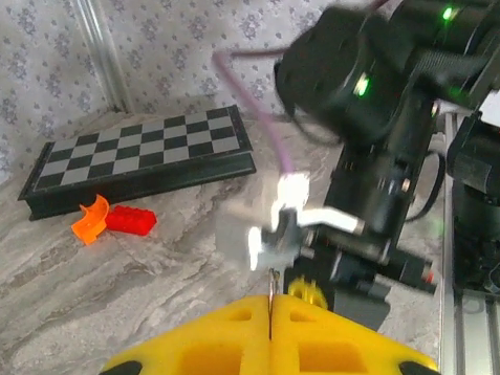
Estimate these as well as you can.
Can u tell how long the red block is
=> 0.071 m.
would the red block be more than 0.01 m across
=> Yes.
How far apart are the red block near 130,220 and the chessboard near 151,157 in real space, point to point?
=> 0.128 m.
